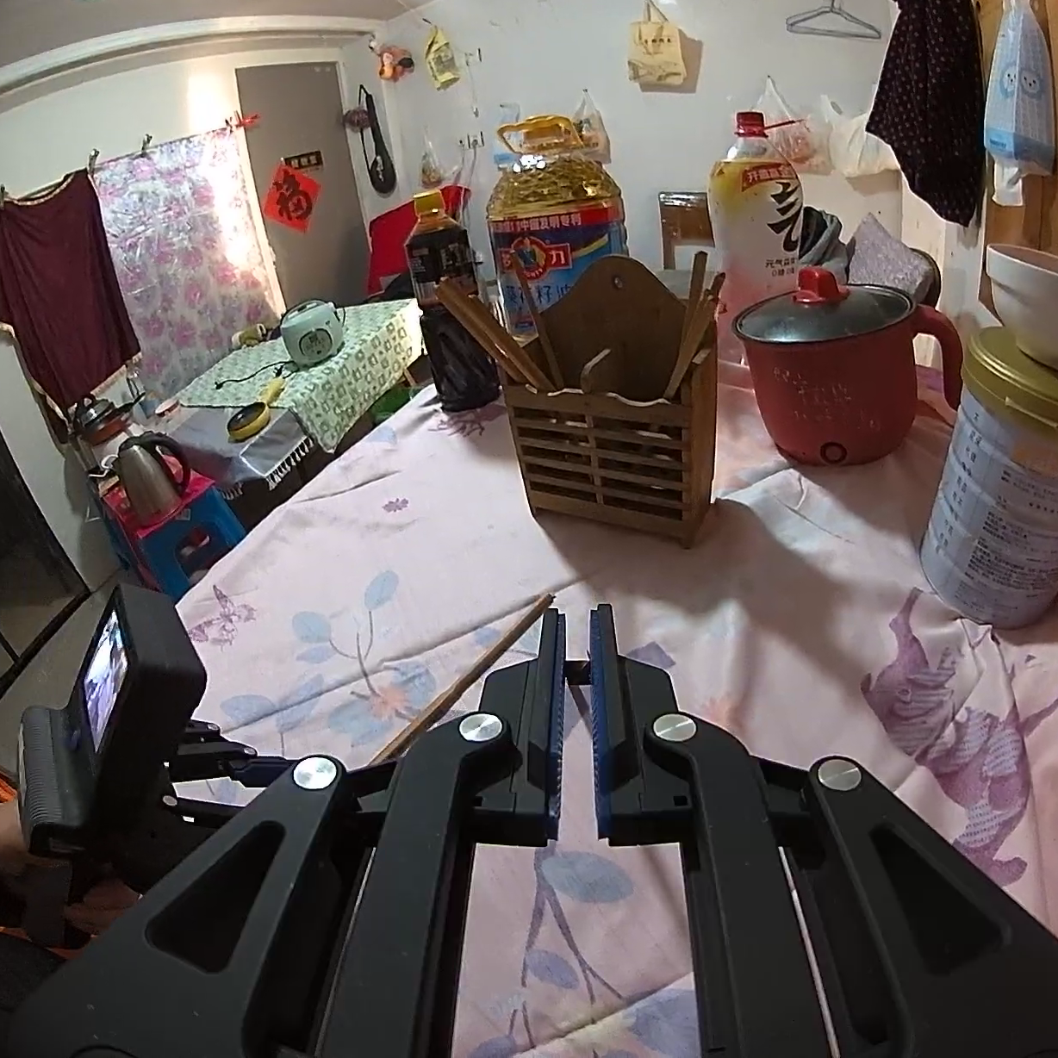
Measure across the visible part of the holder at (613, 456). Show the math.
Physical size ~ 19.2 cm
Opposite edges: (576, 517), (586, 271)
Apparent size = sqrt((586 - 576)**2 + (517 - 271)**2) = 246 px
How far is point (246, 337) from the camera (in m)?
2.091
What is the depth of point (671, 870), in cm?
20.4
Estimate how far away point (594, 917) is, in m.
0.188
